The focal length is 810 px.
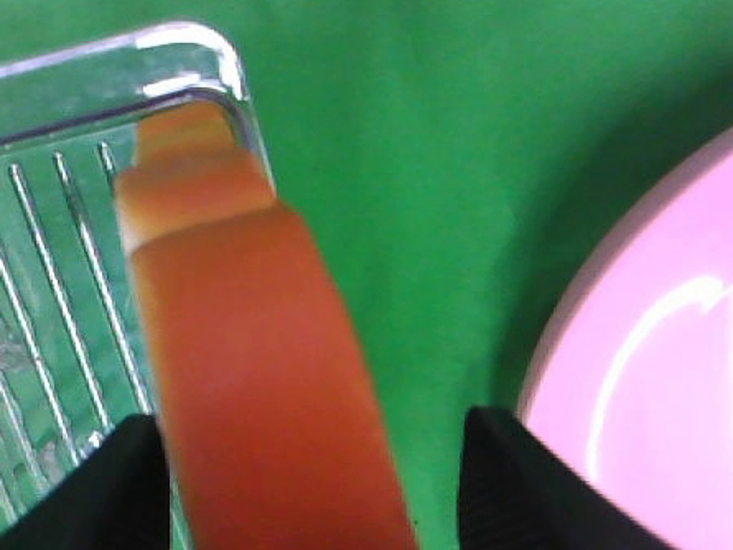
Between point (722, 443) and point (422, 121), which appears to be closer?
point (422, 121)

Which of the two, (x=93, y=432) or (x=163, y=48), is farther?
(x=93, y=432)

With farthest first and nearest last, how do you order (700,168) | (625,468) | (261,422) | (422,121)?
1. (625,468)
2. (422,121)
3. (700,168)
4. (261,422)

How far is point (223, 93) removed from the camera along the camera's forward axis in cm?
19.0

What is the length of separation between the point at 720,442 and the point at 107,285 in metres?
0.166

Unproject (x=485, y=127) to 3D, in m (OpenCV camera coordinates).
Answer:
(0.029, -0.036, 0.198)

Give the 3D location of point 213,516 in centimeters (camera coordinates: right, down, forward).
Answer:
(-1.4, 2.3, 7.6)

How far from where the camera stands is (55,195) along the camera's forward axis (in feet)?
0.636

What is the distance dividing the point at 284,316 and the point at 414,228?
128 millimetres

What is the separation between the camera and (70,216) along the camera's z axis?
0.196 metres

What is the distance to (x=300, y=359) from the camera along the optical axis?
0.255ft

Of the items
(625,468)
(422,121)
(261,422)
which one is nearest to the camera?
(261,422)

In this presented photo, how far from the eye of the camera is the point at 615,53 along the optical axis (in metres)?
0.196

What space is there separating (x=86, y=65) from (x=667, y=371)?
16.3 cm

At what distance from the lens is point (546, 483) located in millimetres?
96

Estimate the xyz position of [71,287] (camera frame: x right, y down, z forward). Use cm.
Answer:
(-7.5, 0.3, 20.2)

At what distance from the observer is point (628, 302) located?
202 mm

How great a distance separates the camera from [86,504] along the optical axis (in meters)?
0.089

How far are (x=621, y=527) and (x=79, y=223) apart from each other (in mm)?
151

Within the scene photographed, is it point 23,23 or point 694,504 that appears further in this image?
point 694,504

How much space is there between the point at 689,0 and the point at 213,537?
17.1 cm

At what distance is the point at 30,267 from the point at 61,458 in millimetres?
54

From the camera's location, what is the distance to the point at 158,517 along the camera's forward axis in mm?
110
